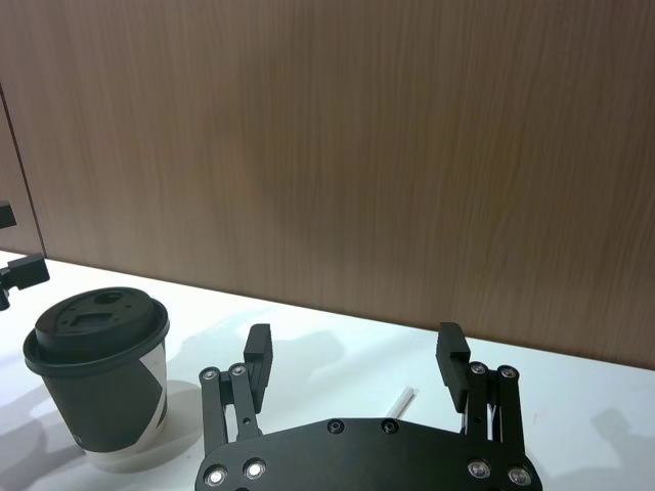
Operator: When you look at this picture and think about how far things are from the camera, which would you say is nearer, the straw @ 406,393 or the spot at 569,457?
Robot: The spot at 569,457
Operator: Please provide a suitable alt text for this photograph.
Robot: A black robotic gripper is positioned over a white surface with a lidded cup, in front of a wood-grain panel.
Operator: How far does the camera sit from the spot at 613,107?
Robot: 32.0 centimetres
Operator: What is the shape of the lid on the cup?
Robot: Round, with a raised top
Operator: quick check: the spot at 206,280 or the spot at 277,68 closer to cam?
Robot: The spot at 277,68
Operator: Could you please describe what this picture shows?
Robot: The picture shows a black two-fingered gripper in the foreground, a dark and white disposable cup with a lid on the left, and a thin white object partly hidden behind the gripper, all set against a brown wood-grain panel.
